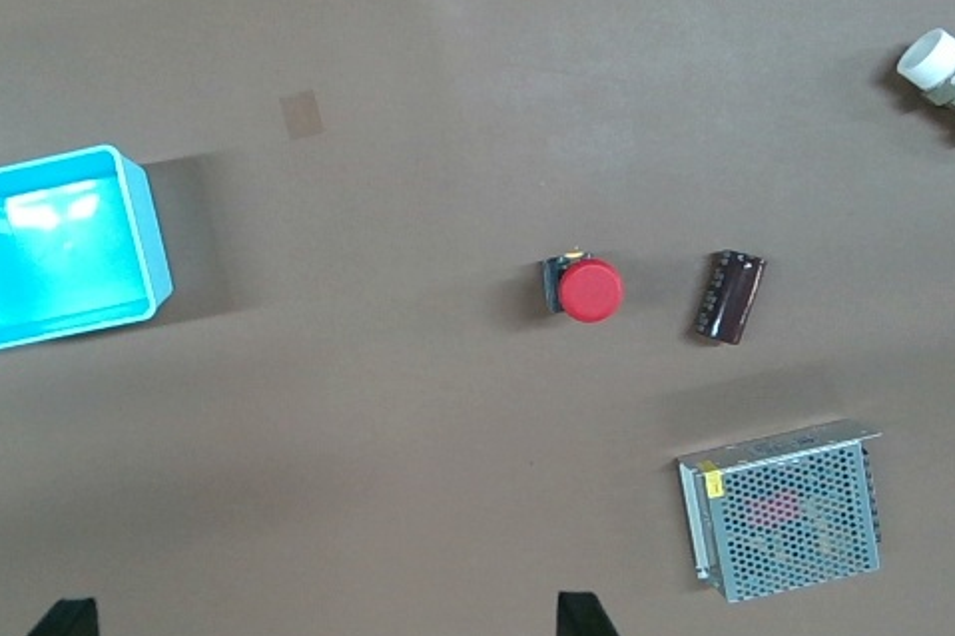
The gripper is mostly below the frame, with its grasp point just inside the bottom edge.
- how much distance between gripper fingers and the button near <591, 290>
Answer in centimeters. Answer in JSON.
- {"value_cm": 34.5}
